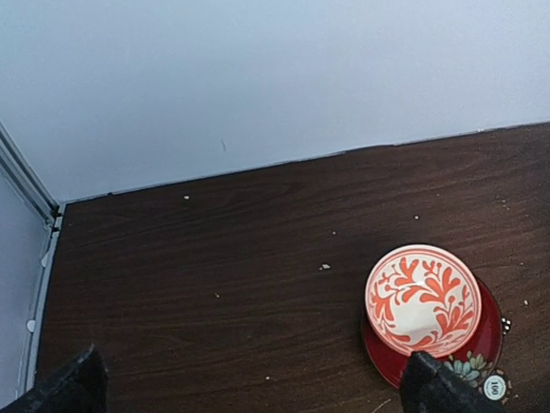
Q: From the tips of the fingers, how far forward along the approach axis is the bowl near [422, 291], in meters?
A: About 0.202 meters.
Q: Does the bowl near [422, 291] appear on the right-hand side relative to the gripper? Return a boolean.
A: True
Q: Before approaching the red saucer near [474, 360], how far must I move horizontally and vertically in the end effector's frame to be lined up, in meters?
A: Right: 0.225 meters, down: 0.190 meters.
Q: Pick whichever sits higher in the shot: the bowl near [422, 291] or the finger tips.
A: The bowl near [422, 291].
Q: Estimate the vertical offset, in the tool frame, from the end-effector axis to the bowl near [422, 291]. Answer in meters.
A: Down: 0.148 meters.
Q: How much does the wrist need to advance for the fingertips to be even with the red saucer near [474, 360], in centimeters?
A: About 13.1 centimeters.
